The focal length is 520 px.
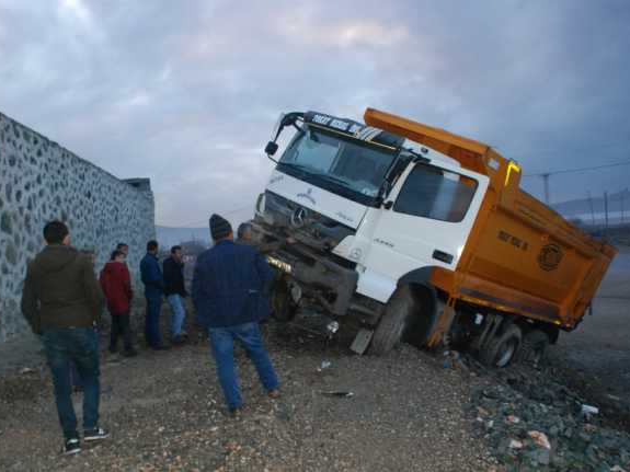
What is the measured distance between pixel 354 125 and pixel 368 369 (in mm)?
2866

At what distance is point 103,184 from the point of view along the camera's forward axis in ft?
35.2

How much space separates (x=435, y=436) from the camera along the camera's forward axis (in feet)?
14.1

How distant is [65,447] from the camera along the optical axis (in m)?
3.82

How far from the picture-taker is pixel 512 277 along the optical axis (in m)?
7.53

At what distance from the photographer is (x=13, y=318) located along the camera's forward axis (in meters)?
6.86

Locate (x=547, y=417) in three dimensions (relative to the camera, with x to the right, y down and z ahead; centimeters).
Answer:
(232, 182, 522)

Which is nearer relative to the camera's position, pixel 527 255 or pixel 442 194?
pixel 442 194

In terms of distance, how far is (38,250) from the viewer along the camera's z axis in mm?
7567

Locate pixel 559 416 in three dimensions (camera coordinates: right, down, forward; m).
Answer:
(2.55, 1.88, 5.43)

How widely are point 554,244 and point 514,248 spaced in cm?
128

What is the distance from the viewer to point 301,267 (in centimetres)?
590

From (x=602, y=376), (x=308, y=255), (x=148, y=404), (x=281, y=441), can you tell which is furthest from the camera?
(x=602, y=376)

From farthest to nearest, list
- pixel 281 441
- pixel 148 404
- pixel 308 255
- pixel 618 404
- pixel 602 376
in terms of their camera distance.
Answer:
pixel 602 376, pixel 618 404, pixel 308 255, pixel 148 404, pixel 281 441

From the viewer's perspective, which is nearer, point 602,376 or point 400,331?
point 400,331

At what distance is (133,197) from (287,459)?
1059cm

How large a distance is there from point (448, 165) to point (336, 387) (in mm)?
2893

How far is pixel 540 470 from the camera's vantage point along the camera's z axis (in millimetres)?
3887

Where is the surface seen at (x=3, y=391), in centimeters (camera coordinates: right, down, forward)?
(-315, 158, 536)

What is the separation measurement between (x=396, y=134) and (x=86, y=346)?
456 cm

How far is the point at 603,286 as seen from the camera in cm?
2126

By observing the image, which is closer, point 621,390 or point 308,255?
point 308,255

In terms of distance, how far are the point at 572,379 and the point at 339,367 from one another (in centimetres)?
496
